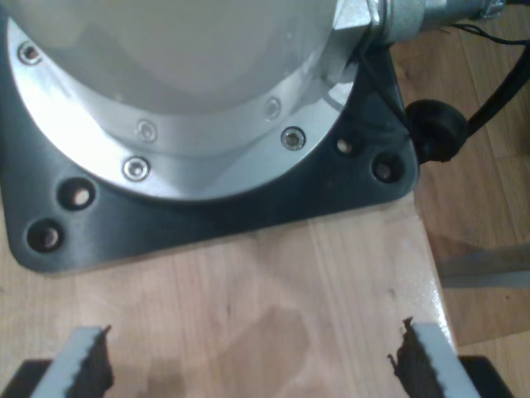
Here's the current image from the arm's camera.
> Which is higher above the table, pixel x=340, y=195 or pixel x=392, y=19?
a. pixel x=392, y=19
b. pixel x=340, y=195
a
